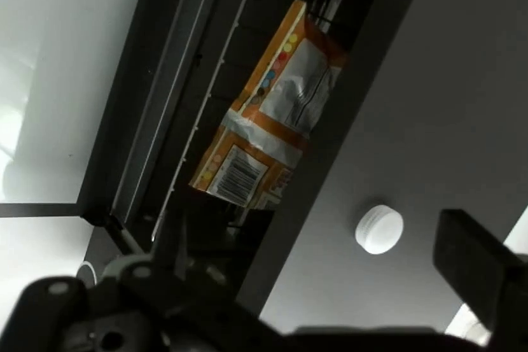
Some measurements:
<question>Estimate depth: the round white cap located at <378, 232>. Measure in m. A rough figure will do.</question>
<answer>0.24</answer>
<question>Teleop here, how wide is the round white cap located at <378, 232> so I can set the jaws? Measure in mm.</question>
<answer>26</answer>
